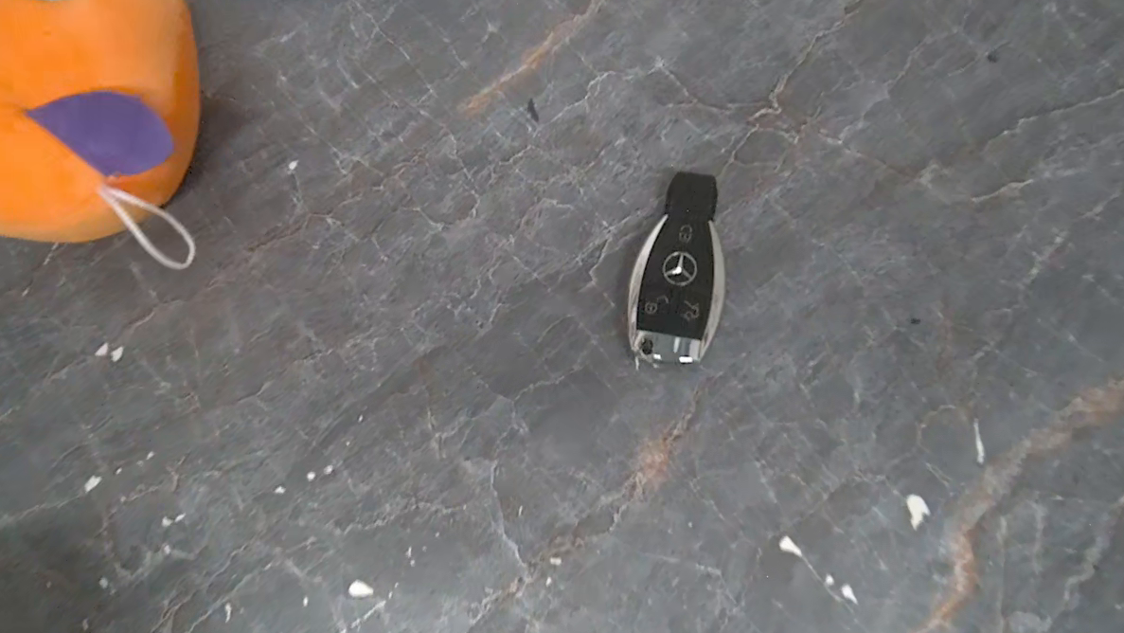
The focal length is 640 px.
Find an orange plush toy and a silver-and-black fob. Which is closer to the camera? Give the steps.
Orange plush toy: pixel (17, 51), depth ≈ 20.4 cm
Silver-and-black fob: pixel (674, 288), depth ≈ 24.3 cm
Compare the depths: 20.4 < 24.3
Closer to the camera: orange plush toy
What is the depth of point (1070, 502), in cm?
22.7
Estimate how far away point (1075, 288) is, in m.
0.244
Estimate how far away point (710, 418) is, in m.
0.245
